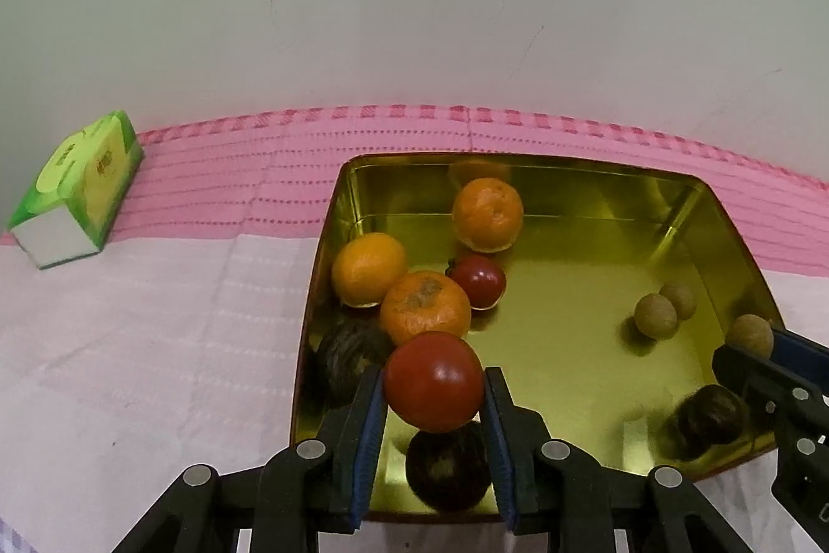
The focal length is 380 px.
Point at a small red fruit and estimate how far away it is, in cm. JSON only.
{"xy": [479, 275], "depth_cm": 18.7}
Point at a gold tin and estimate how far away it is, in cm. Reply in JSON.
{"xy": [607, 233], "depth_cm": 23.7}
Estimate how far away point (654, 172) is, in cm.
20.7
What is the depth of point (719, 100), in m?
0.274
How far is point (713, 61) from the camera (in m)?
0.245
